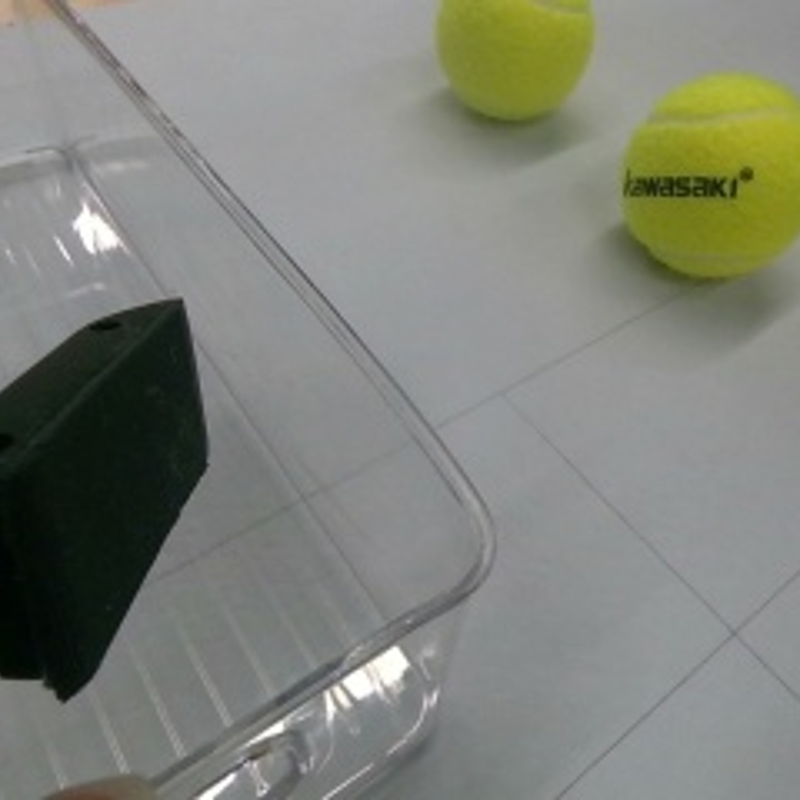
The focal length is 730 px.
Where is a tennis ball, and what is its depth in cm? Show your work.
Location: (725, 158)
Opposite edges: (723, 75), (723, 275)
Size in the image = 275 − 75 = 200 px
Physical size ≈ 6.2 cm
Depth = focal length × physical size ÷ size in the image = 730 × 6.2 ÷ 200 = 22.6 cm
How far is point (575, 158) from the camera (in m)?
0.30
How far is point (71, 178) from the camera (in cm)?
25.9
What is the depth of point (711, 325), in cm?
24.8
